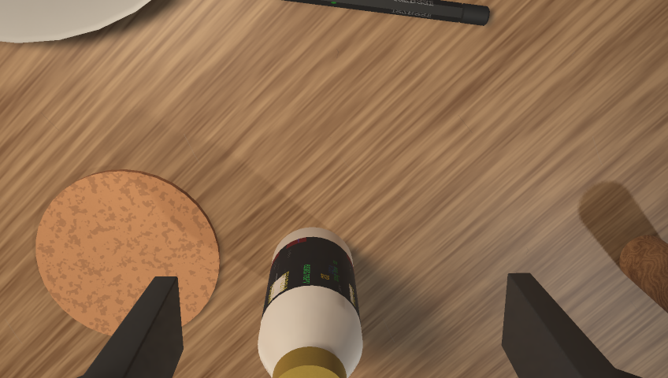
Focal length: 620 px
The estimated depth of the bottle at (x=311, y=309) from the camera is 261 millimeters.
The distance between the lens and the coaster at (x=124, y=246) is 344 millimeters.
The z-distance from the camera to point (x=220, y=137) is 331 millimeters.
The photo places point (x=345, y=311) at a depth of 267 millimeters.
